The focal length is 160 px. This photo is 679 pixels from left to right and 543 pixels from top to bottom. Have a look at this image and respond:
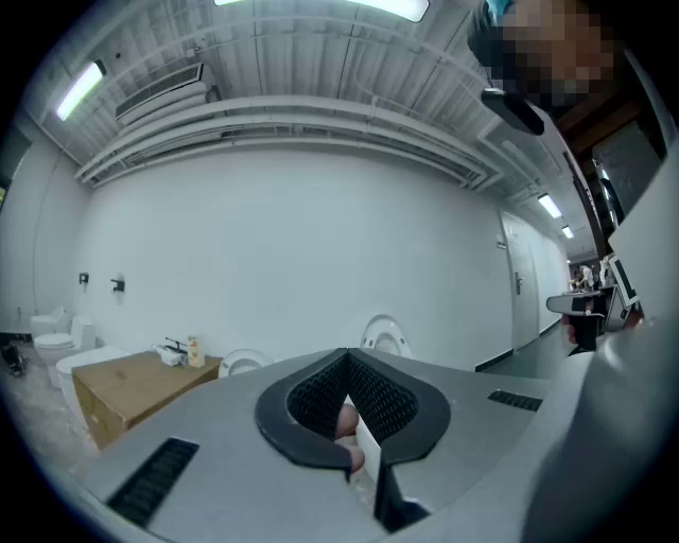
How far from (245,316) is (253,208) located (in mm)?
837

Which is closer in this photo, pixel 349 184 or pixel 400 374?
pixel 400 374

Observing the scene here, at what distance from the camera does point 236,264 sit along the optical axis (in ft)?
3.48

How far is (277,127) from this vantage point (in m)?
1.13

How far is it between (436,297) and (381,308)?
0.54 meters

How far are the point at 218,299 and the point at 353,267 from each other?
104.4cm

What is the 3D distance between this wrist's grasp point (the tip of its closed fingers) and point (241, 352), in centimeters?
95.9

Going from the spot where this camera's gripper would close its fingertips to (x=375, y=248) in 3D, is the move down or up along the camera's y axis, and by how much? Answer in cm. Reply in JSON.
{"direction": "up", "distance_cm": 22.5}

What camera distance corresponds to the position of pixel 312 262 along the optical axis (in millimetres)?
1152

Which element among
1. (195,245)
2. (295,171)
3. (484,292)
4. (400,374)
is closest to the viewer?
(400,374)

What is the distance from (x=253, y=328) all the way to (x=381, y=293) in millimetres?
976

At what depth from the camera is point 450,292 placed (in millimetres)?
1310

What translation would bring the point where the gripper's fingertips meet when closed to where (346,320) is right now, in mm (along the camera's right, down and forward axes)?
(23, 312, 1014)

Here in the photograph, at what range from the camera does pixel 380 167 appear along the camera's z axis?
140.5cm

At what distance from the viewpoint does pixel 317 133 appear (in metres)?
1.20

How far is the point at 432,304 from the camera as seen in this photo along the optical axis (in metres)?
1.26

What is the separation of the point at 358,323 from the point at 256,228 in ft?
3.46

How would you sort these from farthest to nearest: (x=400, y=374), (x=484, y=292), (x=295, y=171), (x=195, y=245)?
1. (x=484, y=292)
2. (x=295, y=171)
3. (x=195, y=245)
4. (x=400, y=374)

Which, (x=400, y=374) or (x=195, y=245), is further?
(x=195, y=245)

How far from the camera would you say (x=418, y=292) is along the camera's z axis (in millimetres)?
1253

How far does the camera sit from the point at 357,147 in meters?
1.40

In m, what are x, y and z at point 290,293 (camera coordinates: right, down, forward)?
(-0.367, 0.163, 1.094)

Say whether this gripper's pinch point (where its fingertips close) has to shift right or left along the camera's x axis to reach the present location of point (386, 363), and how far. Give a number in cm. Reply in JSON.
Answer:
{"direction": "right", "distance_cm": 1.9}

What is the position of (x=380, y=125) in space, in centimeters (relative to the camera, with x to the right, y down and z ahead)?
(33.1, -125.8, 109.2)

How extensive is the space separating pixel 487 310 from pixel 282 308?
6.663 ft

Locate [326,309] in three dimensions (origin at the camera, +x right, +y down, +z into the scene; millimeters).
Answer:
(-113, 277, 1116)

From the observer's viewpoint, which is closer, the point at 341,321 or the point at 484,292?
the point at 341,321
